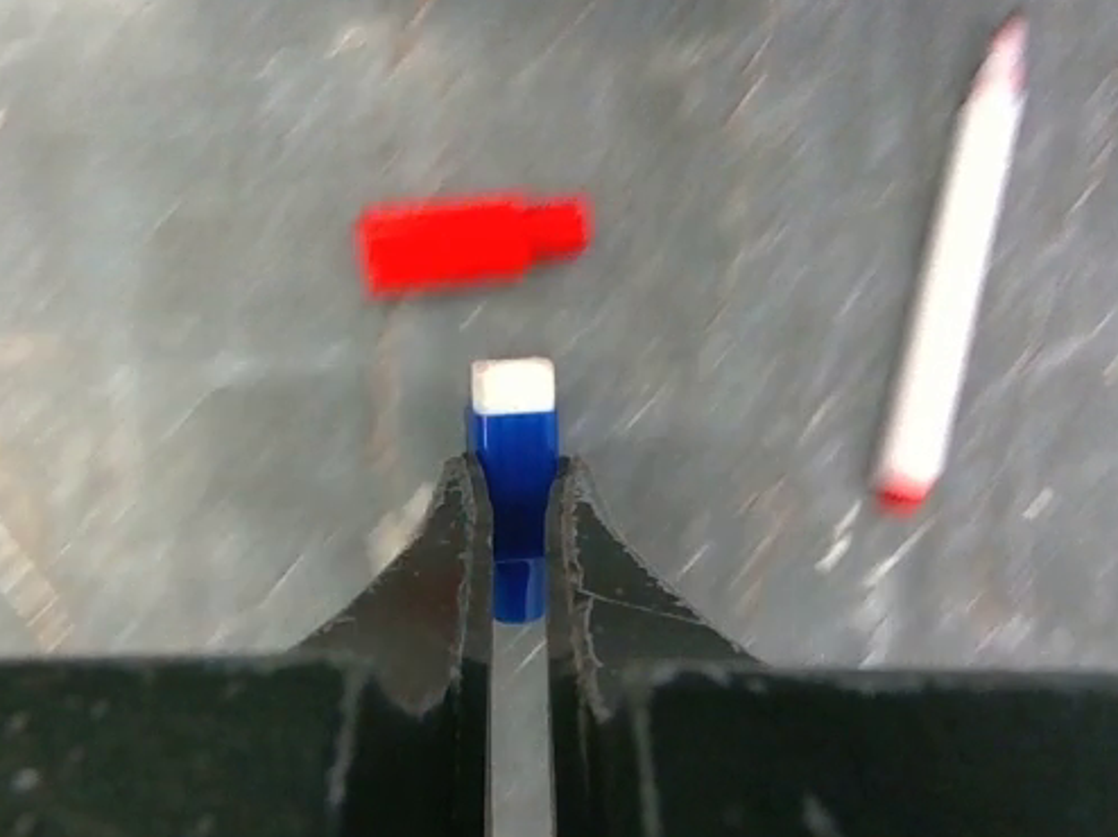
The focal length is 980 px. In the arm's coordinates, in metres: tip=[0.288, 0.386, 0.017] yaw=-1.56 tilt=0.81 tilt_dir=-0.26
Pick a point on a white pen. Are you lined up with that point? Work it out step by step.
White pen: at (990, 114)
Spot straight below the gripper: (511, 465)
Error right in the image ~ 0.081 m
Error up in the image ~ 0.058 m
Image right, in the arm's axes = (cos(yaw), sin(yaw)) = (cos(-1.56), sin(-1.56)) = (0.011, -1.000)
Image up, in the arm's axes = (-sin(yaw), cos(yaw)) = (1.000, 0.011)
Move = error right * image right + error up * image up = 0.081 * (0.011, -1.000) + 0.058 * (1.000, 0.011) = (0.059, -0.080) m
Target = tip + move = (0.288, 0.386) + (0.059, -0.080) = (0.347, 0.306) m
Length of the move = sqrt(0.059**2 + (-0.080)**2) = 0.099 m
Lined up (within 0.02 m)? 0.099 >= 0.02, so no
